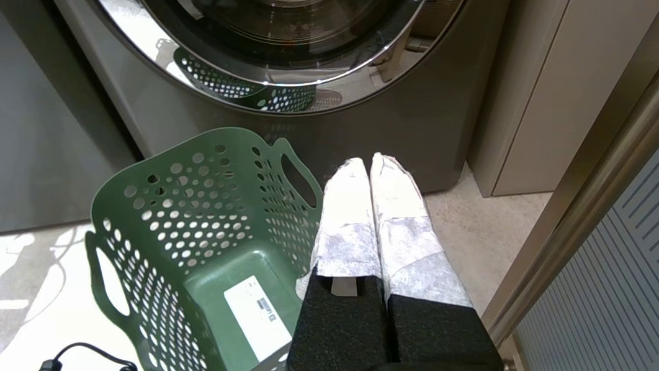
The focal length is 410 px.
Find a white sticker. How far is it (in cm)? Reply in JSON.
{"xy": [256, 314], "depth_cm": 74.6}
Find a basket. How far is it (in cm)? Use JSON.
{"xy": [197, 240], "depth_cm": 75.5}
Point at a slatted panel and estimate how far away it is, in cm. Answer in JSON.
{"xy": [651, 240], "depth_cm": 31.8}
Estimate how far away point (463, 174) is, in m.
0.929
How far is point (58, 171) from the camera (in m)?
0.783
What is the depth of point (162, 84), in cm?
63.5
